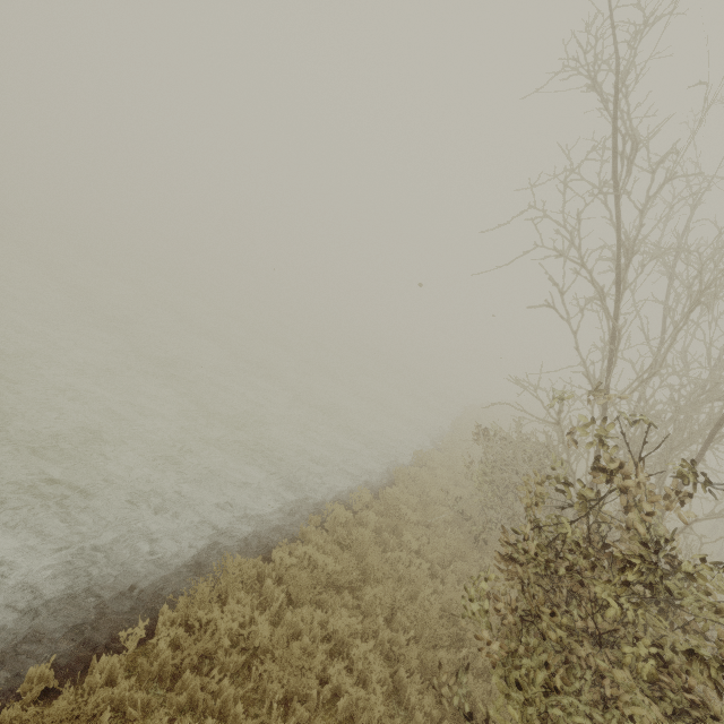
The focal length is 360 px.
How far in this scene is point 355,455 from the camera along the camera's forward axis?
13.7 meters

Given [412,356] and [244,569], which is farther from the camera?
[412,356]

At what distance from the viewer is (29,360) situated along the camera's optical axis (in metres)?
12.1

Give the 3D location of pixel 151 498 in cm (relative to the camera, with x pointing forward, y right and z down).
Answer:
(812, -473, 306)

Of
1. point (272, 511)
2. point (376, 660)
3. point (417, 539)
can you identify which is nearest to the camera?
point (376, 660)

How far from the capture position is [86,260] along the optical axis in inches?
1122

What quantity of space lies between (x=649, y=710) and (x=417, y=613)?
4.55m

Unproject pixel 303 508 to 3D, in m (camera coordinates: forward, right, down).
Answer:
(9.45, -1.52, 3.83)

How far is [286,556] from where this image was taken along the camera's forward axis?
6945 millimetres

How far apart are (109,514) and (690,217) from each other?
13.4m

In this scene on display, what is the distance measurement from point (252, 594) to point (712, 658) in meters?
6.11

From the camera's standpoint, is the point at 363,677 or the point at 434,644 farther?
the point at 434,644

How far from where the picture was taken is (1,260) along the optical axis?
66.5ft

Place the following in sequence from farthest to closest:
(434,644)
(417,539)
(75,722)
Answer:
(417,539) → (434,644) → (75,722)

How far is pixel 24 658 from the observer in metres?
4.58

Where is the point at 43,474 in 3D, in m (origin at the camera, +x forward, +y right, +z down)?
(7.85, -6.90, 2.44)

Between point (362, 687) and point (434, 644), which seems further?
point (434, 644)

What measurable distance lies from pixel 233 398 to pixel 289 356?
371 inches

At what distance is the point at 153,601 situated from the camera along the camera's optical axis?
5.82 meters
